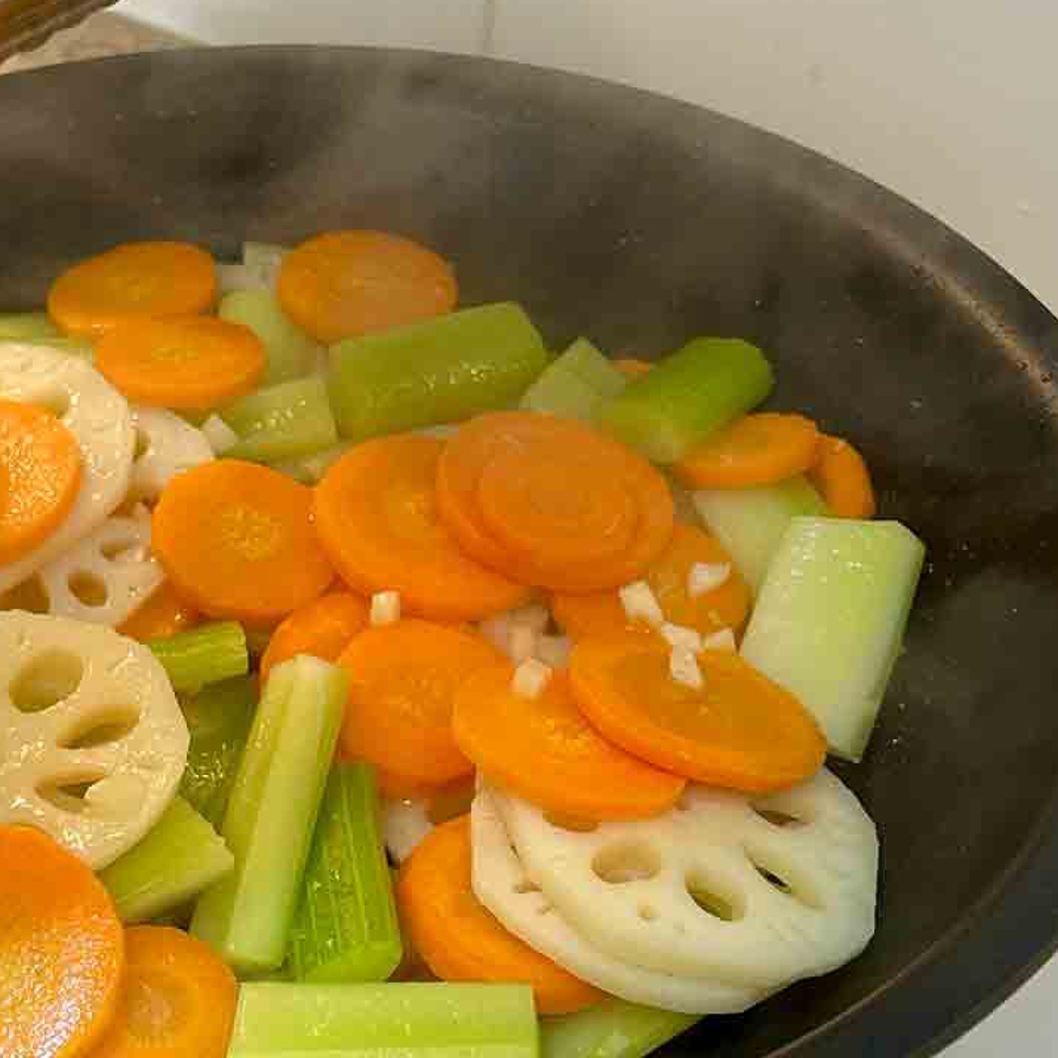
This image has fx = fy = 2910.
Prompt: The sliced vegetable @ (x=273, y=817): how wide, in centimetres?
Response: 1.5

